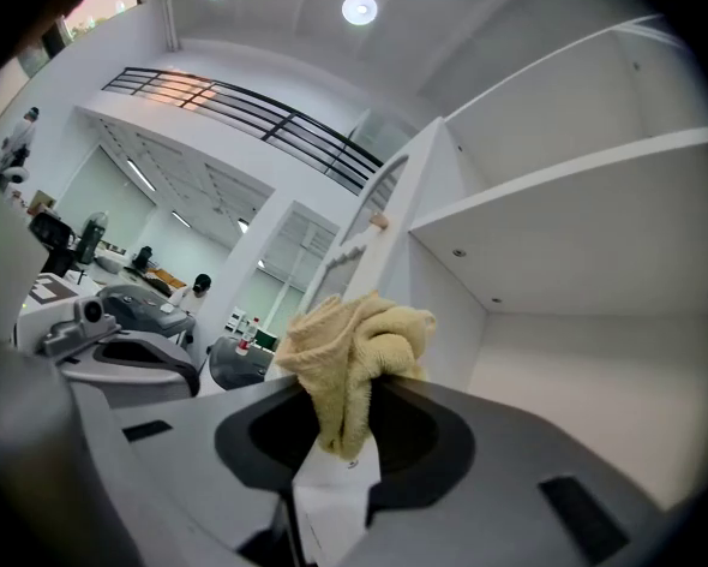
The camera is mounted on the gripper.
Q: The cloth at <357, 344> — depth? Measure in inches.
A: approx. 3 in
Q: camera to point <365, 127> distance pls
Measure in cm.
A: approx. 255 cm
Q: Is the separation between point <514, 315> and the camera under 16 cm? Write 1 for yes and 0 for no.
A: 0
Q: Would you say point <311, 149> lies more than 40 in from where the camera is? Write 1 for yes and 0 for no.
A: 1
